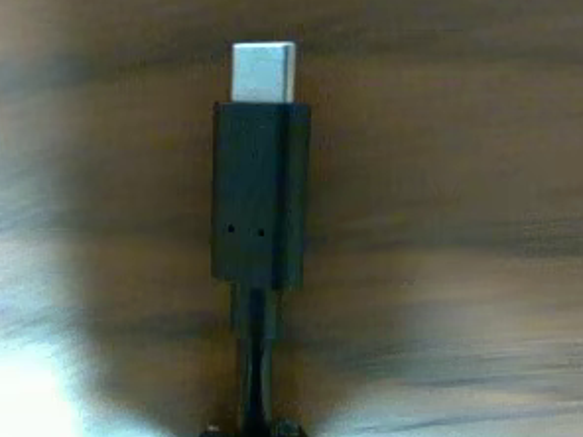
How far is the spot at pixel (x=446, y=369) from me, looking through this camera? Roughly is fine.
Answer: 9 cm.
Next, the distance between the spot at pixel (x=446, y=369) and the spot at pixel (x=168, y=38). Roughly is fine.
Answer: 6 cm.
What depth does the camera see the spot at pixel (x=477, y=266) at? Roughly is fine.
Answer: 9 cm.
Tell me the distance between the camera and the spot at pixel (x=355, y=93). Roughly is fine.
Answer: 8 cm.
